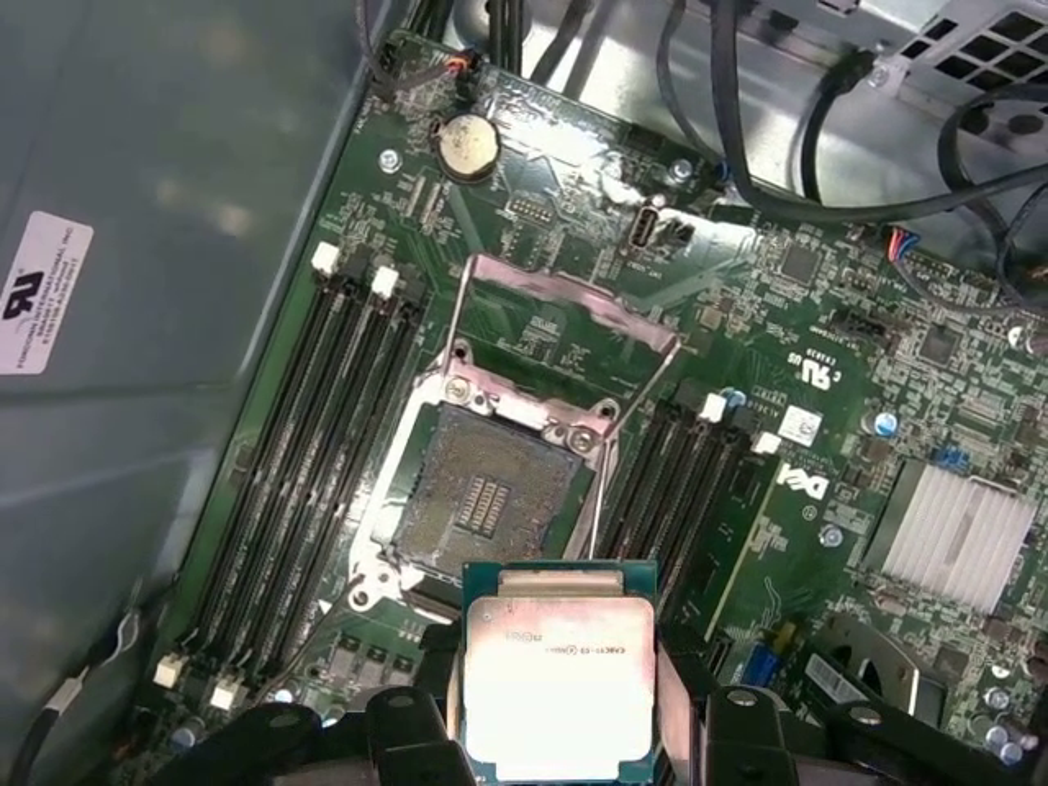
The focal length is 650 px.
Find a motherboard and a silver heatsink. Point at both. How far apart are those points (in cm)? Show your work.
Motherboard: at (547, 351), depth: about 22.9 cm
Silver heatsink: at (952, 531), depth: about 22.2 cm
Offset across the image: about 15.3 cm
Depth offset = 22.9 - 22.2 = 0.7 cm
Total distance = sqrt(offset across the image^2 + depth offset^2) = sqrt(15.3^2 + 0.7^2) = 15.3 cm
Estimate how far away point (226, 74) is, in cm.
14.6
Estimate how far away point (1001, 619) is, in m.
0.235
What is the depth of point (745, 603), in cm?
23.6
